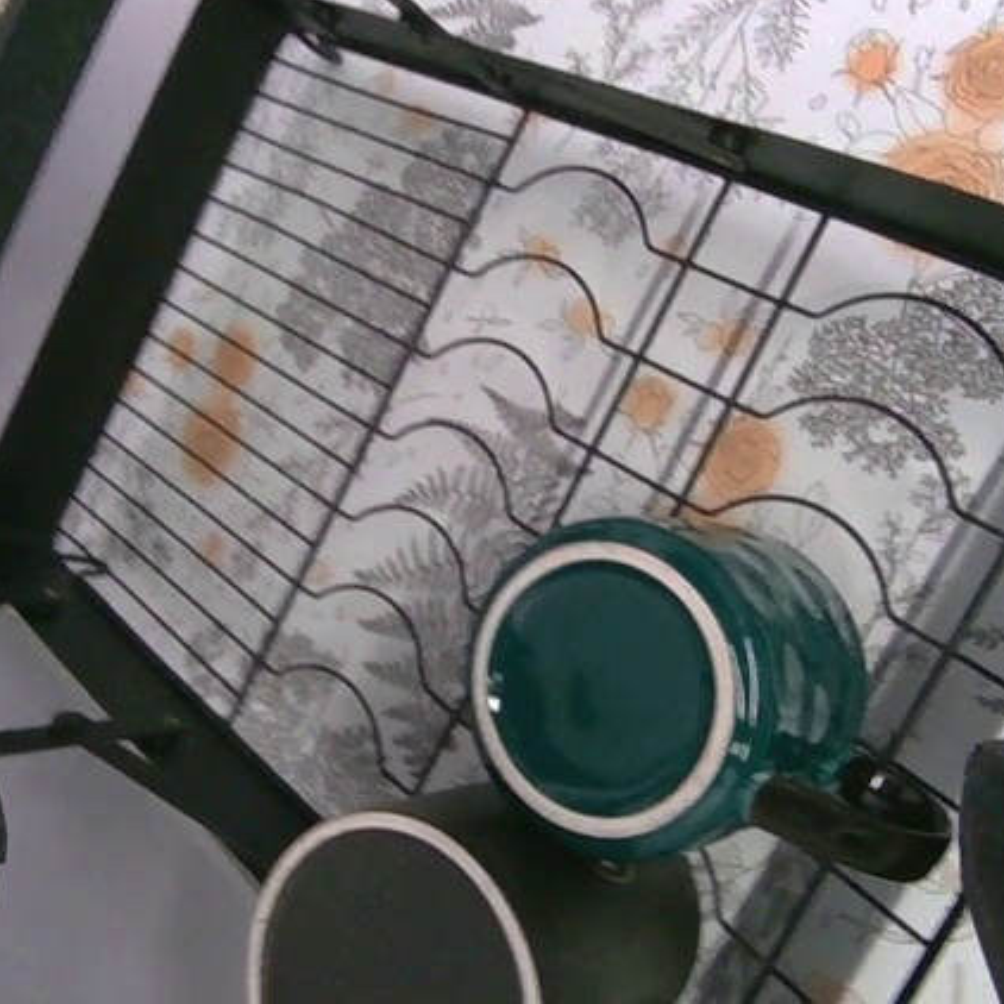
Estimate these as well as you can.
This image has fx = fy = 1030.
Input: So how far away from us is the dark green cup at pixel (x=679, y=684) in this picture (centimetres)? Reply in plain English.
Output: Seen from the camera, the dark green cup at pixel (x=679, y=684) lies at a depth of 23.7 cm.
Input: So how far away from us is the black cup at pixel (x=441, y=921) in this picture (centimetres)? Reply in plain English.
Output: Seen from the camera, the black cup at pixel (x=441, y=921) lies at a depth of 23.4 cm.
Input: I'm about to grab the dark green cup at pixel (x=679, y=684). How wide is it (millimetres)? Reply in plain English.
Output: Width-wise, the dark green cup at pixel (x=679, y=684) comes in at 76 mm.
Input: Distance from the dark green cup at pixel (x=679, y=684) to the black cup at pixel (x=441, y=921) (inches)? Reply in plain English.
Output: As the crow flies, the black cup at pixel (x=441, y=921) to the dark green cup at pixel (x=679, y=684) is 3.0 in.
